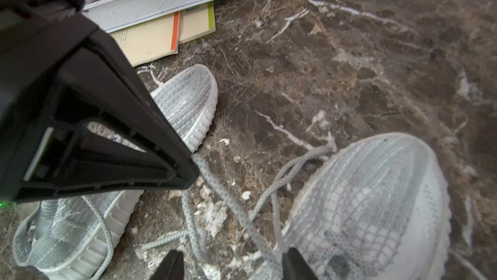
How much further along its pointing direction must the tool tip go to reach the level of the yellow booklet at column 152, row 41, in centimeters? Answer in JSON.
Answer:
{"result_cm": 31.7}
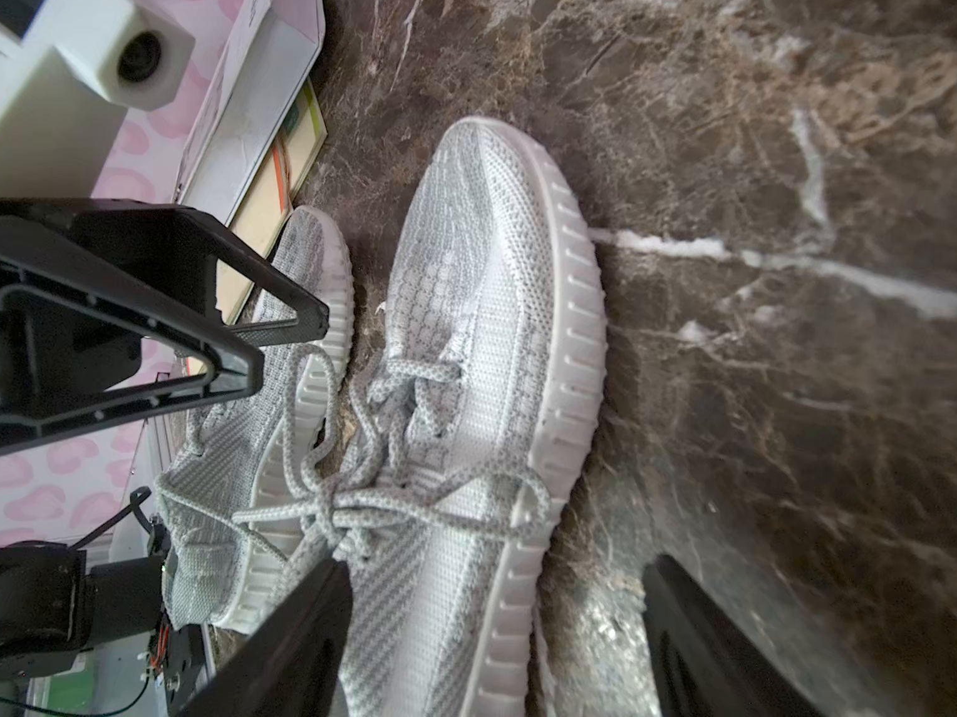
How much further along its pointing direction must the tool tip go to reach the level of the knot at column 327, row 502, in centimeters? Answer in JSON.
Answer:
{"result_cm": 3.4}
